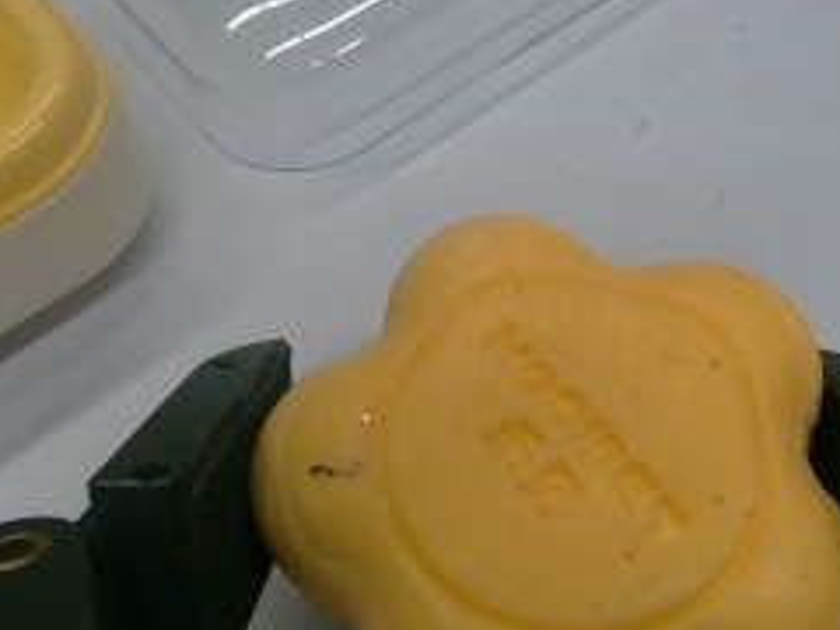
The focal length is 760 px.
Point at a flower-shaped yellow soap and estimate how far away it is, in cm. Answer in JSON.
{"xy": [544, 502], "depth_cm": 6.5}
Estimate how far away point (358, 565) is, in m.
0.067
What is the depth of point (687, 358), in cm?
7.0
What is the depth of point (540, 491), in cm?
6.6
